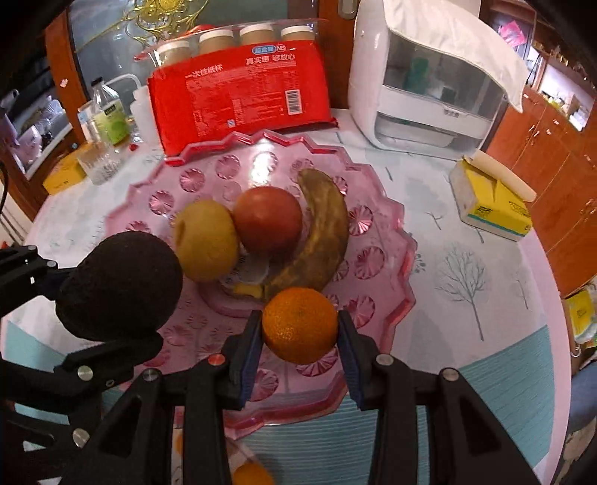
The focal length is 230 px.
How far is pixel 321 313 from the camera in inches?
3.91

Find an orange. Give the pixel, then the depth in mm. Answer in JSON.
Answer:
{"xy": [300, 325], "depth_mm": 95}

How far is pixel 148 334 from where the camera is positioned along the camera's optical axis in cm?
9.0

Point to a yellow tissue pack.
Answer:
(493, 205)

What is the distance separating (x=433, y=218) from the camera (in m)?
0.257

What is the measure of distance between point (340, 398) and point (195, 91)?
1.233 ft

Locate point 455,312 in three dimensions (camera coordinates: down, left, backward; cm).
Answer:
(5.8, -16.4, -19.4)

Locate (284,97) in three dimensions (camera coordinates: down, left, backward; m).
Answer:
(-0.240, 0.023, -0.283)

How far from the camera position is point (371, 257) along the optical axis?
17.2 cm

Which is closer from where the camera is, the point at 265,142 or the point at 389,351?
the point at 389,351

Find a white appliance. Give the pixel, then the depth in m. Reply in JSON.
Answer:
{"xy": [422, 82], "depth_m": 0.214}

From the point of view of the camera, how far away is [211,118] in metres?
0.270

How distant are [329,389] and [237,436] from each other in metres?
0.056

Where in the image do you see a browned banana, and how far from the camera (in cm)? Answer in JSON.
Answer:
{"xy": [321, 231], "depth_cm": 17.4}

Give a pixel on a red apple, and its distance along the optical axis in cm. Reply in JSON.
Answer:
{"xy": [269, 220], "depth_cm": 17.4}

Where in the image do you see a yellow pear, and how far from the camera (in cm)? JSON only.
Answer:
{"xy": [205, 239], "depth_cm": 16.1}

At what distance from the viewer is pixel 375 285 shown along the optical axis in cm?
15.5

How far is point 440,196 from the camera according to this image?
0.279 metres

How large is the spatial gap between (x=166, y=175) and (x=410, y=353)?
0.305 m

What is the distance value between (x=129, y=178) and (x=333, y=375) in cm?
41.8

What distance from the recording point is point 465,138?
0.283 meters

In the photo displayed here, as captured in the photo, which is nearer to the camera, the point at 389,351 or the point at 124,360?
the point at 124,360

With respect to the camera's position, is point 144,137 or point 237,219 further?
point 144,137
